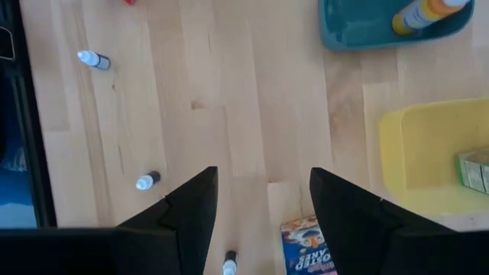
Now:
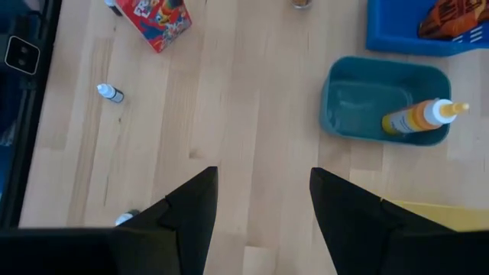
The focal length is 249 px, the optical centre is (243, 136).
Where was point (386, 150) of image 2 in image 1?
[401, 55]
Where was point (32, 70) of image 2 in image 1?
[11, 55]
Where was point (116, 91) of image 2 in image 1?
[100, 57]
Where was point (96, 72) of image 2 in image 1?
[75, 43]
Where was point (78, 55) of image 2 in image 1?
[51, 28]
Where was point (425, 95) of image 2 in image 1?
out of view
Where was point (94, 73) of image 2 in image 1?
[73, 44]
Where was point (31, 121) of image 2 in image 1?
[30, 107]
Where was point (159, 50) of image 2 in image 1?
[131, 1]
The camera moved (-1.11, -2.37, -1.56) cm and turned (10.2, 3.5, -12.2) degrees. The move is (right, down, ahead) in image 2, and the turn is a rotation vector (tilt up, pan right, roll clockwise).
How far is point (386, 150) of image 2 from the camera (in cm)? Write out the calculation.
Match in image 1: (401, 55)
Lens distortion: small
Corrected for the turn = (401, 55) rotated by (-10.2, -3.5, 12.2) degrees = (384, 134)
Shift in y = 134 - 150 = -16 px
Pixels from centre = 134 - 136 = -2 px
Depth = (focal length * move down - pixels from centre * move ahead) / shift = (249 * (-2.37) - (-2) * (-1.56)) / (-16) = (-590.13 - 3.12) / (-16) = -593.25 / (-16) = 37.1 cm
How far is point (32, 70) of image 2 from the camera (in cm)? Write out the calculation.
Match in image 1: (11, 55)
Lens distortion: small
Corrected for the turn = (11, 55) rotated by (-10.2, -3.5, 12.2) degrees = (14, 50)
Shift in y = 50 - 70 = -20 px
Pixels from centre = 50 - 136 = -86 px
Depth = (focal length * move down - pixels from centre * move ahead) / shift = (249 * (-2.37) - (-86) * (-1.56)) / (-20) = (-590.13 - 134.16) / (-20) = -724.29 / (-20) = 36.2 cm
